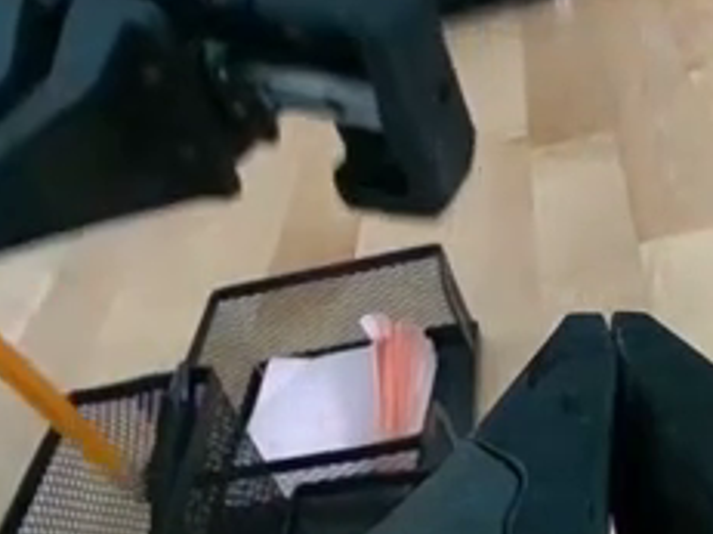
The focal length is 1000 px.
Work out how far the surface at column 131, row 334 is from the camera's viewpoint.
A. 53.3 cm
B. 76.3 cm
A.
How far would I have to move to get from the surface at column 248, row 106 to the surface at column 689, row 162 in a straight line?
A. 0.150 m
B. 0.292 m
B.
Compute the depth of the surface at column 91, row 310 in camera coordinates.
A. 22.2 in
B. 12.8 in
A.
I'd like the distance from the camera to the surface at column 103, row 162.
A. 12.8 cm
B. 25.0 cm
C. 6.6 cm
B.
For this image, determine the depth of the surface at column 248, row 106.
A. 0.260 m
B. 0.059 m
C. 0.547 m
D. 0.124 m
A.
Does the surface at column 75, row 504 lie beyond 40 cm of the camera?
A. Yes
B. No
B.
